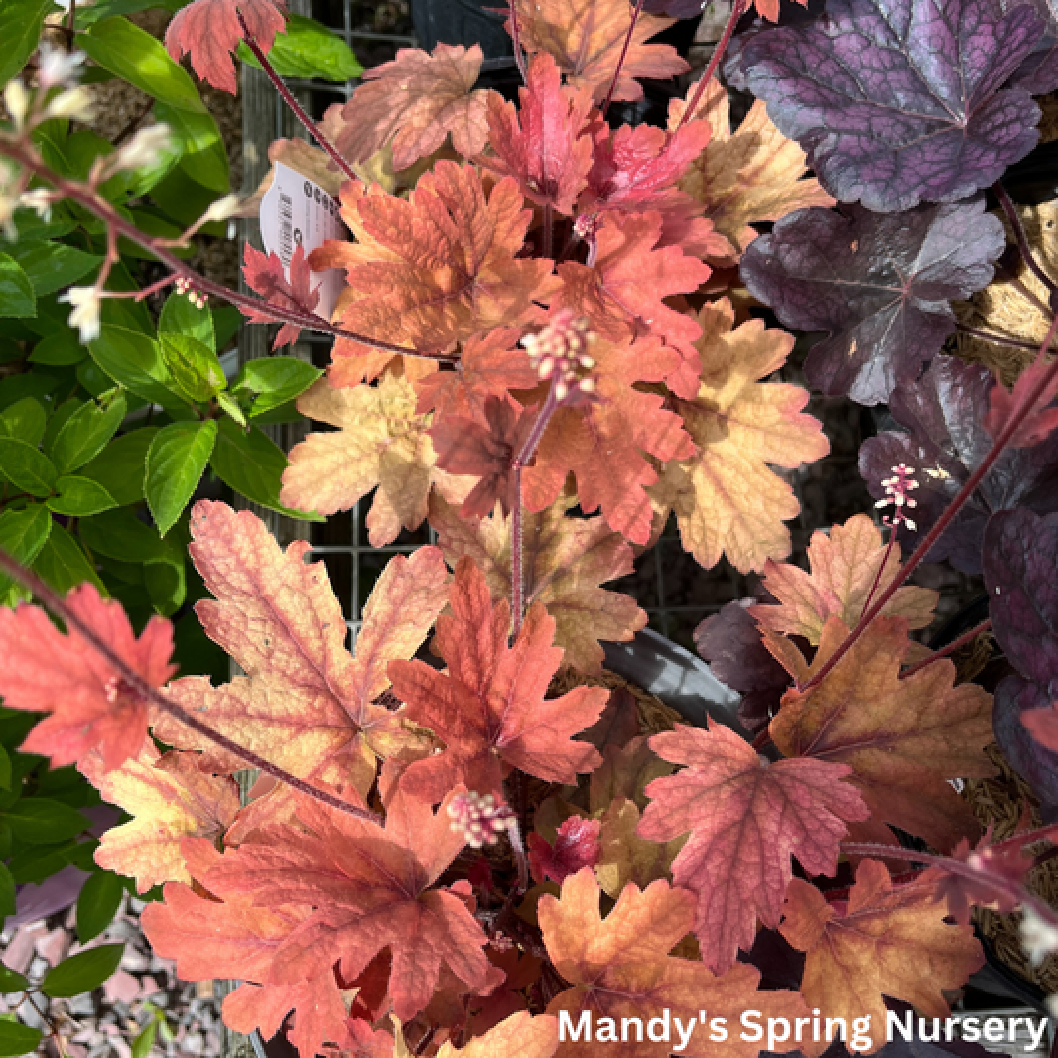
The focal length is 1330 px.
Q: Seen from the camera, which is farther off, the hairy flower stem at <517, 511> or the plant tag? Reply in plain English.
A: The plant tag is deeper.
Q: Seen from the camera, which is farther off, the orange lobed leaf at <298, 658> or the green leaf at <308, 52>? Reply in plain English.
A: The green leaf is deeper.
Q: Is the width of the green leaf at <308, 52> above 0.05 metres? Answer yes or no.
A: No
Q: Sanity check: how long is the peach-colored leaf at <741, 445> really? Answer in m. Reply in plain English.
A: Roughly 0.091 metres at its longest.
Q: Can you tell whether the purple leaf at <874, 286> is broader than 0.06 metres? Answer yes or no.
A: Yes
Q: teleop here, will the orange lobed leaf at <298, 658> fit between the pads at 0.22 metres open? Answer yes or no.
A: Yes
